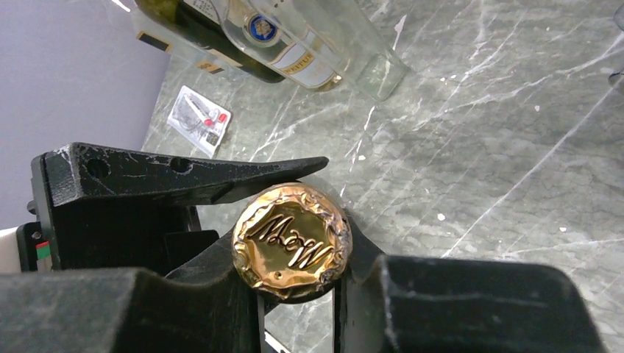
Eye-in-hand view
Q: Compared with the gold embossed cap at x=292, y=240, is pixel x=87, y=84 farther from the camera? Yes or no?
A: Yes.
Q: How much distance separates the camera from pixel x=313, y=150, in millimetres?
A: 422 millimetres.
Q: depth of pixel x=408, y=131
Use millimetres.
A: 352 millimetres.
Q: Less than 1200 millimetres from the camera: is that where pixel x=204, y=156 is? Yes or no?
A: Yes.
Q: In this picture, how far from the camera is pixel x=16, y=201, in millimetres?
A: 562 millimetres.
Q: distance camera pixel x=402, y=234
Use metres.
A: 0.338 metres.
